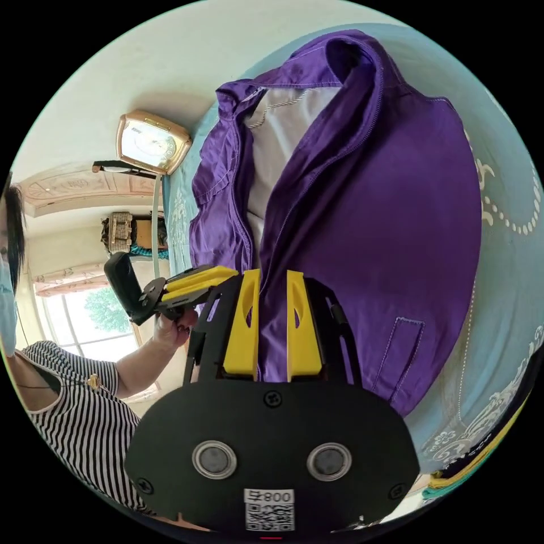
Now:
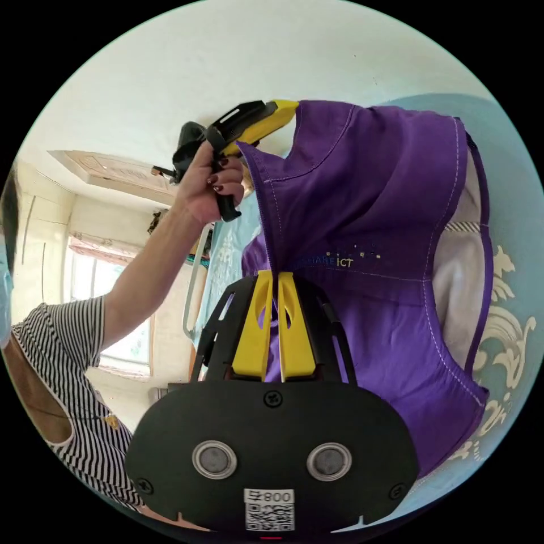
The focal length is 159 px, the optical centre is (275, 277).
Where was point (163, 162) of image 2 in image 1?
[103, 154]
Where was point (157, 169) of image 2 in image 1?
[97, 164]
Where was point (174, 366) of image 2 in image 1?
[173, 370]
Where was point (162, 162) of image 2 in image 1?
[102, 154]
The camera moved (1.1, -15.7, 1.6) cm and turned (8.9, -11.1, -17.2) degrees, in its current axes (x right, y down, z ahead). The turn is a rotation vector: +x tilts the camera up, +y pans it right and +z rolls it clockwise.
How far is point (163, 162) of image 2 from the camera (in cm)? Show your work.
In image 1: (103, 154)
Lens distortion: too large to triangulate
Estimated depth ≈ 52.8 cm
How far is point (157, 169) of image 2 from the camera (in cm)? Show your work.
In image 1: (97, 164)
Lens distortion: too large to triangulate
Estimated depth ≈ 59.8 cm
